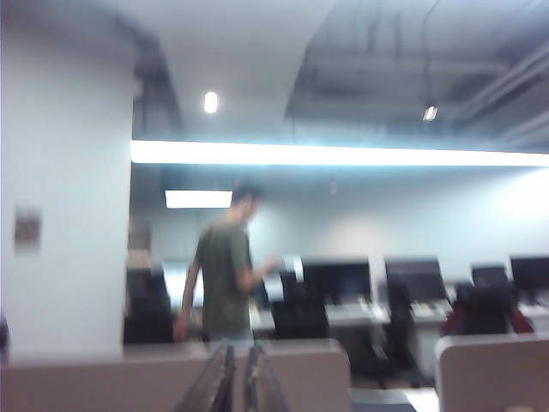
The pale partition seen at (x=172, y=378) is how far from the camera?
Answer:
It's about 0.75 metres away.
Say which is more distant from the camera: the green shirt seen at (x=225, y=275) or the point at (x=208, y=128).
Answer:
Farther: the point at (x=208, y=128)
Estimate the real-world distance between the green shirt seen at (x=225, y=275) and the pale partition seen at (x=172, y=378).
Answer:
The distance is about 1.59 metres.
